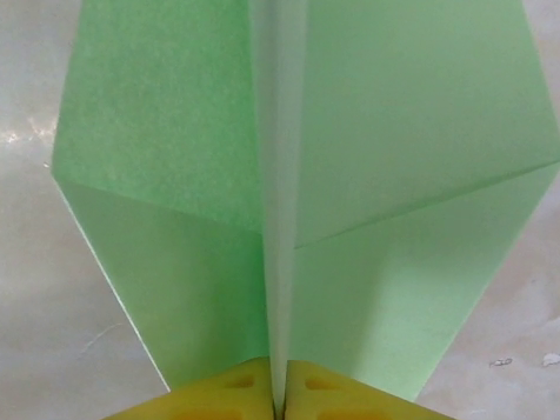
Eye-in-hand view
Prompt: Roughly how far is point 460,315 from point 510,24 in the actual scene? (Unit: mm) Number only.
Response: 71

Prompt: How far back from the lens is point 485,419? (Unit: mm) Number only.
Response: 131

Prompt: How far does point 510,24 lie from the point of view of this shot? (Unit: mm) Number only.
Response: 103

Prompt: Distance of point 325,81 from the lens? (Unit: mm) Number only.
Response: 98

